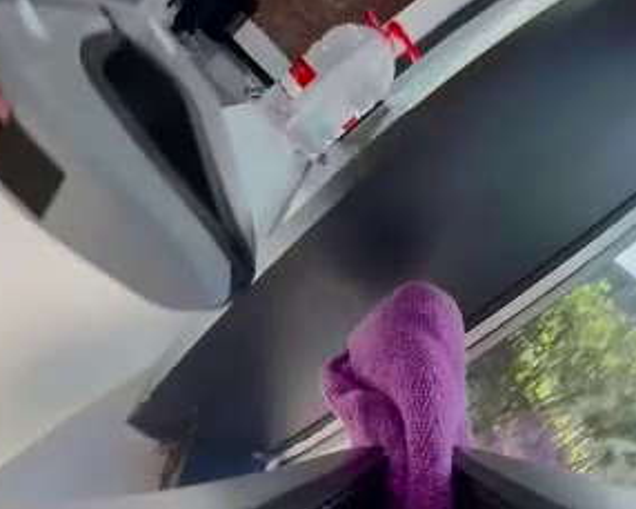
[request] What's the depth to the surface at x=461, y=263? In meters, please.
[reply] About 0.181 meters.
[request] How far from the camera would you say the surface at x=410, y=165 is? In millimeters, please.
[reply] About 162 millimeters.
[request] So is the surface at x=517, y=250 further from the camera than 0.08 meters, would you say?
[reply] Yes.
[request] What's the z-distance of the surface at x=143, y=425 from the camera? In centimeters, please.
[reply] About 26.9 centimeters.
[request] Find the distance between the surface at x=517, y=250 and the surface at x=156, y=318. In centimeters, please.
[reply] About 36.6 centimeters.
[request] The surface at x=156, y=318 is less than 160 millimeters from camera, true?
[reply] No.
